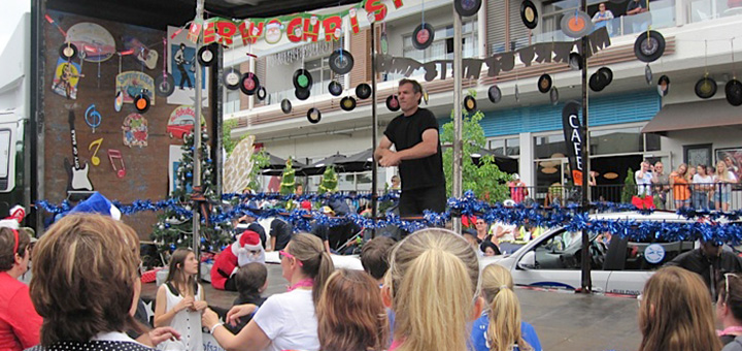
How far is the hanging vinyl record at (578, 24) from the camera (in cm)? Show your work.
Edges: (560, 25), (592, 25)
True size ≈ 35.4 cm
Size in the image = 592 - 560 = 32 px
Focal length ≈ 600 px
Distance from the camera = focal length · true size / size in the image = 600 · 35.4 / 32 = 663.8 cm
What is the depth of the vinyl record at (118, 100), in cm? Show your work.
Edges: (120, 90), (117, 112)
True size ≈ 36.1 cm
Size in the image = √((120 - 117)² + (112 - 90)²) = 22 px
Distance from the camera = focal length · true size / size in the image = 600 · 36.1 / 22 = 984.5 cm
